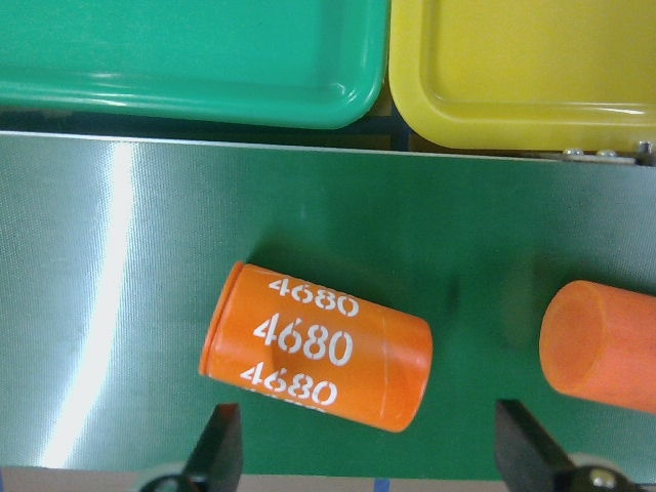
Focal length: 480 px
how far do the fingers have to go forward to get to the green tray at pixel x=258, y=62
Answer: approx. 102 mm
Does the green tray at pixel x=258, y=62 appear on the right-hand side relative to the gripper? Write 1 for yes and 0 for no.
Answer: 0
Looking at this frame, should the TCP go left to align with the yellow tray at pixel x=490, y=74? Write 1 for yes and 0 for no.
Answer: 0
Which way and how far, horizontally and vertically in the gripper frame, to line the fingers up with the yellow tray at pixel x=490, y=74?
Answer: 72 mm right, then 137 mm up
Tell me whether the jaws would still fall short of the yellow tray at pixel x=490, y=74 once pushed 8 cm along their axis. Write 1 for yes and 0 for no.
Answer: 1
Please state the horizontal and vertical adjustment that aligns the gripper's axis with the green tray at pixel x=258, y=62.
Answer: 49 mm left, then 142 mm up
